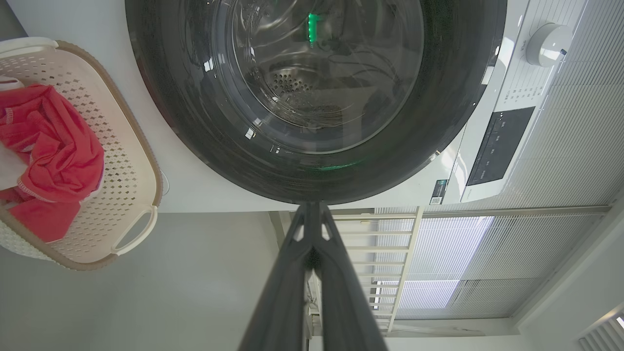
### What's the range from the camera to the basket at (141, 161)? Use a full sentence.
In this image, the depth of the basket at (141, 161) is roughly 46.1 cm.

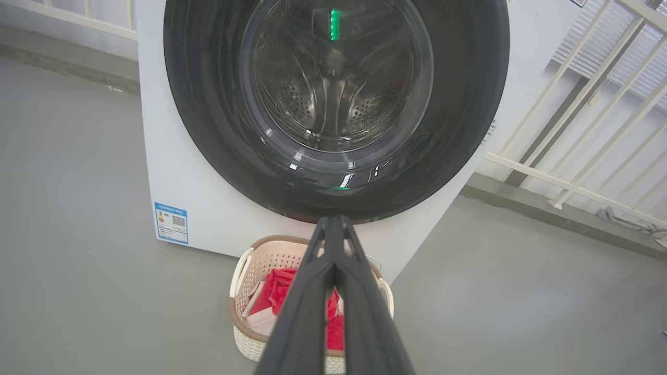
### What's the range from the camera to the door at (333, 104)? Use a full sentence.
In this image, the depth of the door at (333, 104) is roughly 46.5 cm.

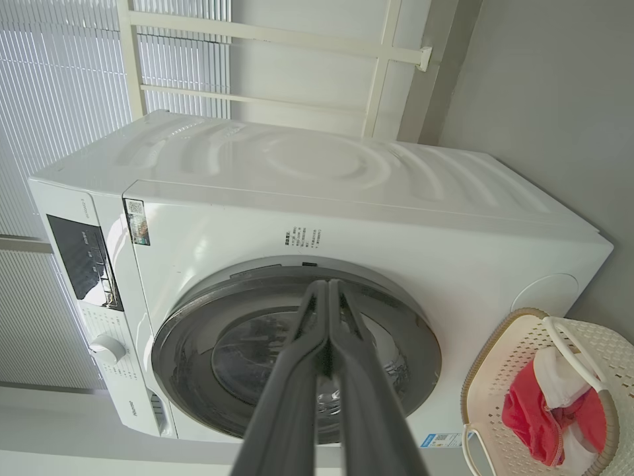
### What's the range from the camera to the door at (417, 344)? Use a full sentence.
In this image, the depth of the door at (417, 344) is roughly 50.1 cm.

